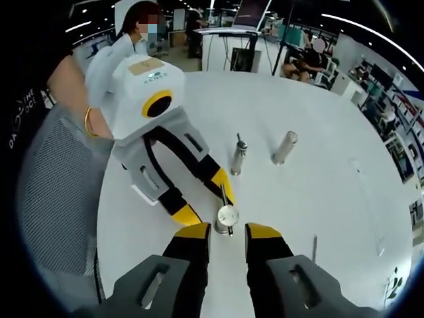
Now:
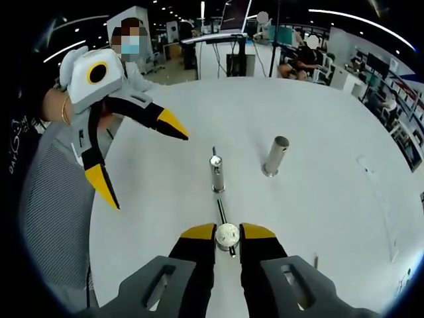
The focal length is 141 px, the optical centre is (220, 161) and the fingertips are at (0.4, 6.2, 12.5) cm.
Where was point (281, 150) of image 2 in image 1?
[291, 143]
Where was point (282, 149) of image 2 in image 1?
[292, 142]
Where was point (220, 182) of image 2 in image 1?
[238, 165]
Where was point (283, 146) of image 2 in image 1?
[293, 140]
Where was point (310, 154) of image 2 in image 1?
[311, 151]
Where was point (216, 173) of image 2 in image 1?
[240, 156]
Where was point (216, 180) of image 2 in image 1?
[235, 163]
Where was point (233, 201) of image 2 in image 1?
[246, 184]
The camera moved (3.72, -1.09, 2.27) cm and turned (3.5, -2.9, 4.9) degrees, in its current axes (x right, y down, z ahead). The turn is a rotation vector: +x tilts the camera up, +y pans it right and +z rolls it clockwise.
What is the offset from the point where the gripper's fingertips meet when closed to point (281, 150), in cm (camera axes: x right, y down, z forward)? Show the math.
In image 1: (291, 143)
Lens distortion: too large to triangulate
Depth: about 16.1 cm
Right of the camera: about 7.4 cm
Down from the camera: about -1.4 cm
From the fingertips = (right, down, depth) - fingertips = (7.4, -1.4, 16.1) - (0.4, 6.2, 12.5) = (7.0, -7.6, 3.6) cm
Is that point where the fingertips would close? no
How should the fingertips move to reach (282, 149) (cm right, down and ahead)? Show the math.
In image 1: (292, 142)
Lens distortion: too large to triangulate
Depth: about 15.9 cm
Right of the camera: about 7.5 cm
Down from the camera: about -1.5 cm
From the fingertips = (right, down, depth) - fingertips = (7.5, -1.5, 15.9) - (0.4, 6.2, 12.5) = (7.1, -7.7, 3.4) cm
Is that point where the fingertips would close? no
